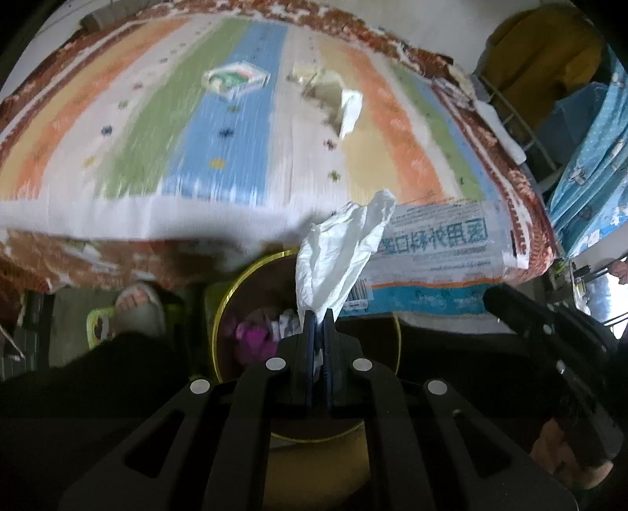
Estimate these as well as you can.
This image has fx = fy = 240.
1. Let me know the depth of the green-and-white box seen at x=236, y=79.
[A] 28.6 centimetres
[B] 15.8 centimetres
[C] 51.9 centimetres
[A] 28.6 centimetres
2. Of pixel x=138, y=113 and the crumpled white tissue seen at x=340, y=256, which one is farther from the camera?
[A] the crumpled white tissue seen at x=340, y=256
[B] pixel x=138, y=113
[B] pixel x=138, y=113
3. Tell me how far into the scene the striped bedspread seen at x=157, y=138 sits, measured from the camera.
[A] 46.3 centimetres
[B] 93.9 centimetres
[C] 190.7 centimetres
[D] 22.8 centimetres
[D] 22.8 centimetres
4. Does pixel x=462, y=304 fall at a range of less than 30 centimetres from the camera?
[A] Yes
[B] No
[A] Yes
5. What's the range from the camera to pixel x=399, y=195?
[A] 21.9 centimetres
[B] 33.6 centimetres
[B] 33.6 centimetres
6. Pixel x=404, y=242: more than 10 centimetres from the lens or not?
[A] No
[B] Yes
[B] Yes
